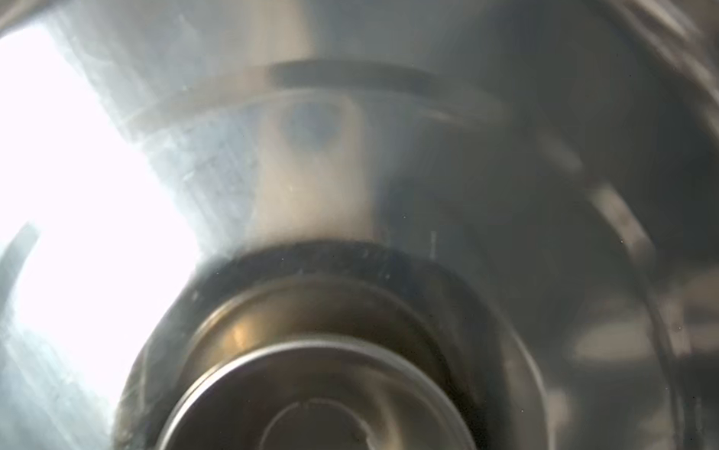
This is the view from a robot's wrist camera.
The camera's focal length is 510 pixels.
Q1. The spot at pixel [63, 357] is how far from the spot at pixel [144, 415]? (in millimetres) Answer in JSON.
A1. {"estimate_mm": 23}

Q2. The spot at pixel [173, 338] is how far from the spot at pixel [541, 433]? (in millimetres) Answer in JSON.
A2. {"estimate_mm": 85}

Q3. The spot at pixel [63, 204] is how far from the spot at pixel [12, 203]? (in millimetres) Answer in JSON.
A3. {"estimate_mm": 11}

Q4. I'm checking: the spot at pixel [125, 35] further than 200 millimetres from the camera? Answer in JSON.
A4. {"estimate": false}

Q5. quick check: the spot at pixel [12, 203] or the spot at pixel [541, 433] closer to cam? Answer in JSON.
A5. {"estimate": "spot at pixel [12, 203]"}

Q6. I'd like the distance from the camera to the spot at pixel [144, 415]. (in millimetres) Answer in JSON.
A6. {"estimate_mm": 113}

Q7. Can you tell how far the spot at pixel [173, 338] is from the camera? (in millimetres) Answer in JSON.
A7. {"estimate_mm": 111}

